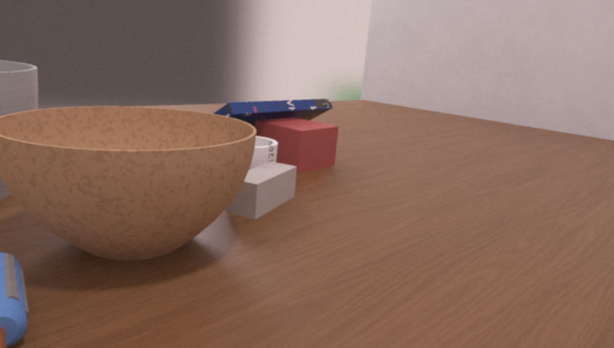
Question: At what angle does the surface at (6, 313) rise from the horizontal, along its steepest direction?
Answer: 52°

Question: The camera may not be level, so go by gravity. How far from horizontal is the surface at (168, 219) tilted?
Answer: 62°

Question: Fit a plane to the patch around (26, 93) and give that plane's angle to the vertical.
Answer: 3°

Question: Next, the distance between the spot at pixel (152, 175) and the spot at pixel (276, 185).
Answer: 0.16 m

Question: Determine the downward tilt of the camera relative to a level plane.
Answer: 15°

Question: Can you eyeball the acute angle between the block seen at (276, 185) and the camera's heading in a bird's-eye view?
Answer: 23°

